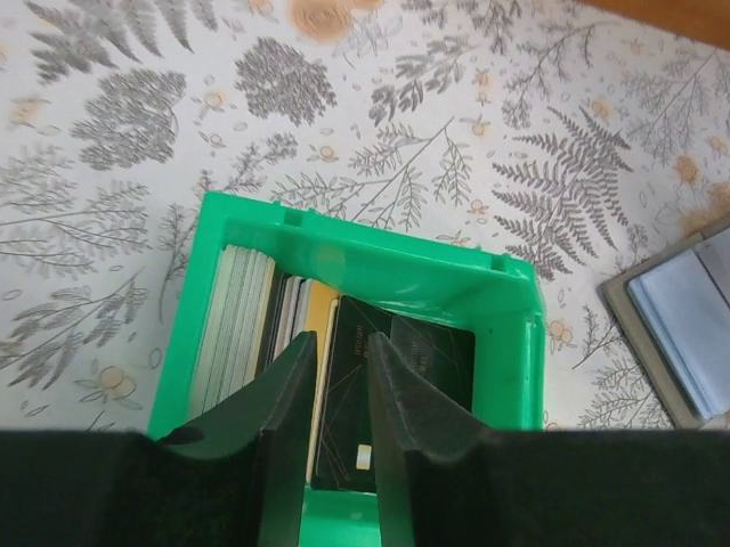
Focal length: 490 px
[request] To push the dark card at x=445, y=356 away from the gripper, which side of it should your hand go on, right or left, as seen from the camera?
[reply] left
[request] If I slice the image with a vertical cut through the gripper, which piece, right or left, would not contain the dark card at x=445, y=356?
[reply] left
